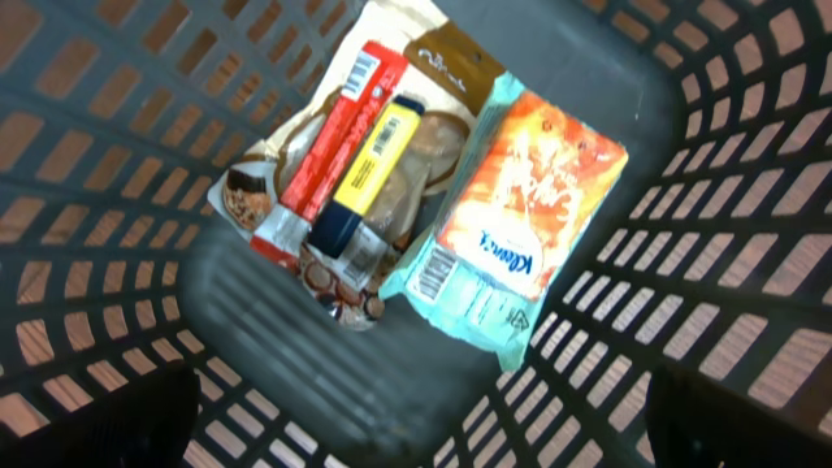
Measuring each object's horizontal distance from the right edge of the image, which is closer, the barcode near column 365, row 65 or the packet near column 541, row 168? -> The packet.
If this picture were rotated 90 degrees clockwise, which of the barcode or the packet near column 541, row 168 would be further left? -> The packet.
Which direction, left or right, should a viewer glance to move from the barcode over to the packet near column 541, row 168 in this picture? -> Right.
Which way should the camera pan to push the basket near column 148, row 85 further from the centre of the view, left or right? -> Right.
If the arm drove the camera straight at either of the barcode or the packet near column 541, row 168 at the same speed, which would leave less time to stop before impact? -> The packet.
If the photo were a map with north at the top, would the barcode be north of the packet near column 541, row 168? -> Yes.
